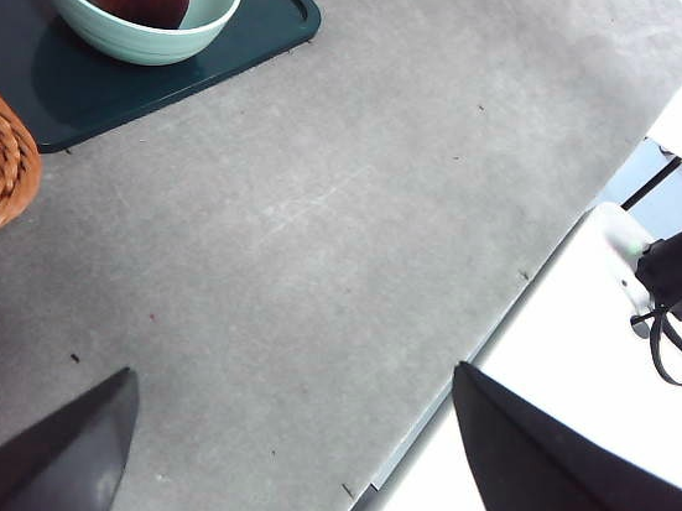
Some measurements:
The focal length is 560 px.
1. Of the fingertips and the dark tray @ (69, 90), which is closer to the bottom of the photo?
the fingertips
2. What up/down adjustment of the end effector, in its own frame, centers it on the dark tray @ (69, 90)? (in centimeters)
4 cm up
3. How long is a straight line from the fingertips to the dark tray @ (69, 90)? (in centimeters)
29 cm
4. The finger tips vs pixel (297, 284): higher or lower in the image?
lower
